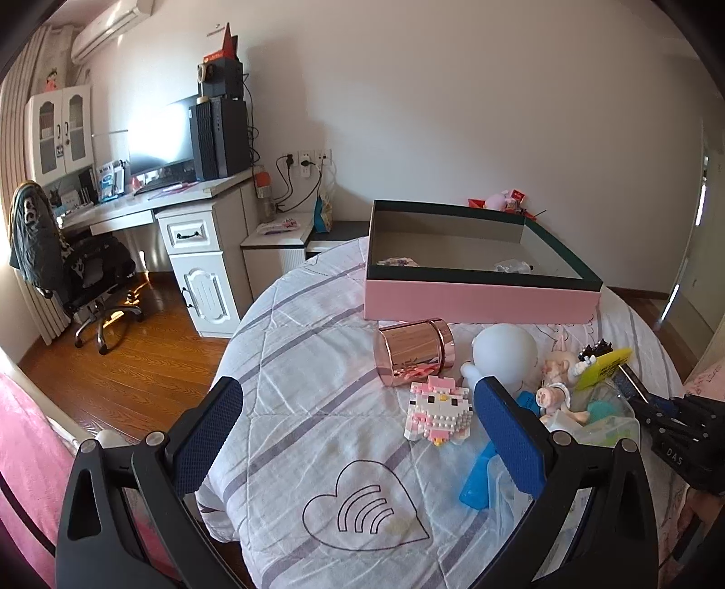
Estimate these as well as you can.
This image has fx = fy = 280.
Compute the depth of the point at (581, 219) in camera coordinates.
Along the camera's viewing axis, the point at (581, 219) is 51.6 inches out.
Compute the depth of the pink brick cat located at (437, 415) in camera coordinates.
Along the camera's viewing axis, the pink brick cat located at (437, 415) is 6.1 inches out.
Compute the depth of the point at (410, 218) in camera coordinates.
Along the camera's viewing axis, the point at (410, 218) is 17.3 inches out.
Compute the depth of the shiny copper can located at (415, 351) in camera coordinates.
Along the camera's viewing axis, the shiny copper can located at (415, 351) is 7.4 inches out.
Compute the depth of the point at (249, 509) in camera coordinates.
Along the camera's viewing axis, the point at (249, 509) is 4.7 inches out.
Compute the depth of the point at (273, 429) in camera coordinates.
Along the camera's viewing axis, the point at (273, 429) is 6.6 inches out.
